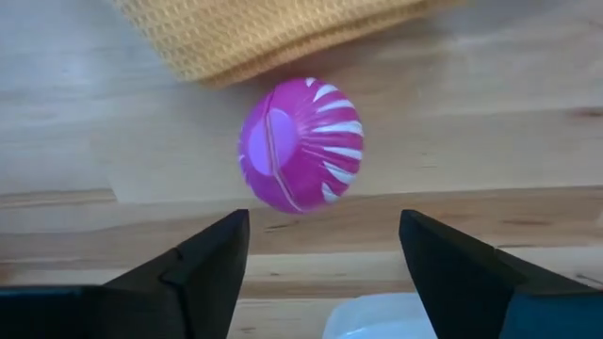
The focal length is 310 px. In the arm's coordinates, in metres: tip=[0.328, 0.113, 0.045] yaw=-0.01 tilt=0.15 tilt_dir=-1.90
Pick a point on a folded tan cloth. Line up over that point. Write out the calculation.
Folded tan cloth: pixel (254, 34)
Where the gripper would land: (330, 200)
Offset right in the image ≈ -0.031 m
Offset up in the image ≈ 0.061 m
Image right, in the arm's axes = (cos(yaw), sin(yaw)) = (cos(-0.01), sin(-0.01)) = (1.000, -0.010)
Image up, in the arm's axes = (-sin(yaw), cos(yaw)) = (0.010, 1.000)
Move = offset right × image right + offset up × image up = -0.031 × (1.000, -0.010) + 0.061 × (0.010, 1.000) = (-0.030, 0.061) m
Target = tip + move = (0.328, 0.113) + (-0.030, 0.061) = (0.298, 0.174) m
Length of the move = √((-0.030)² + 0.061²) = 0.068 m
Lined up to begin with (within 0.02 m)? 0.068 ≥ 0.02, so no
